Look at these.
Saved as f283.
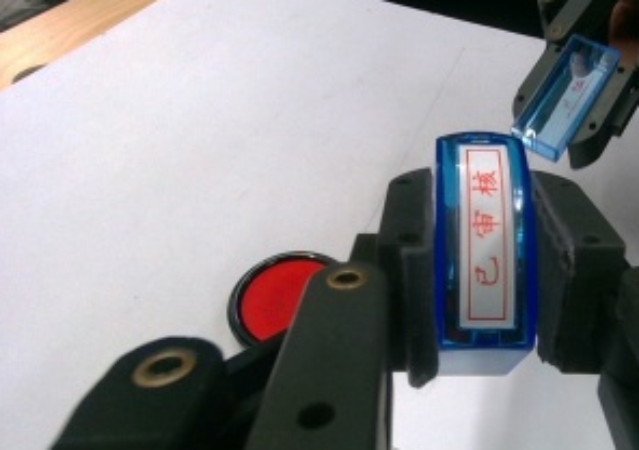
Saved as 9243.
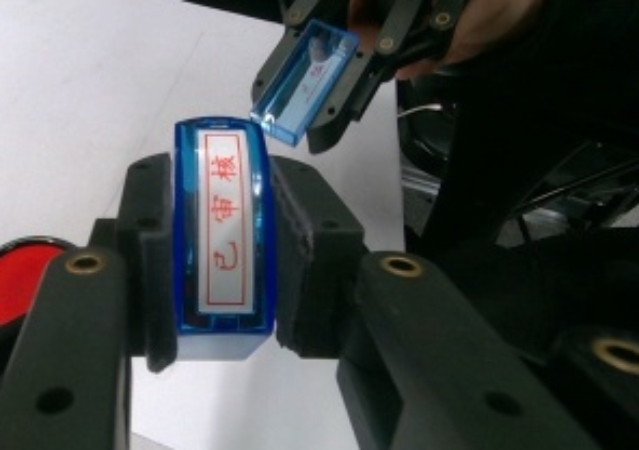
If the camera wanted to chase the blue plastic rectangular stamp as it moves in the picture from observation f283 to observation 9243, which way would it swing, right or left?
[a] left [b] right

[a] left

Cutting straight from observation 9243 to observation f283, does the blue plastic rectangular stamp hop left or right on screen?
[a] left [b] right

[b] right

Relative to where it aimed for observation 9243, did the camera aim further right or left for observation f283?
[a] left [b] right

[a] left

